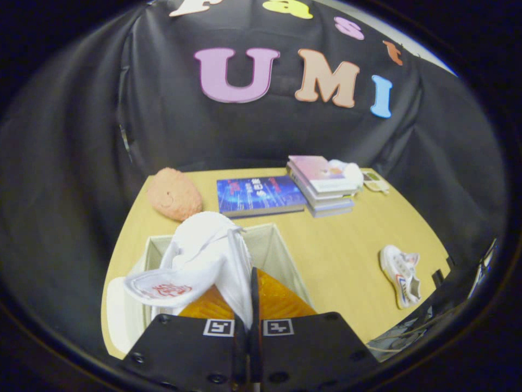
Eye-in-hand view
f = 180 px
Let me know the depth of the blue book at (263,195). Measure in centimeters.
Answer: 53.2 centimeters
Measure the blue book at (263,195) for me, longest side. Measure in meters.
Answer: 0.261 meters
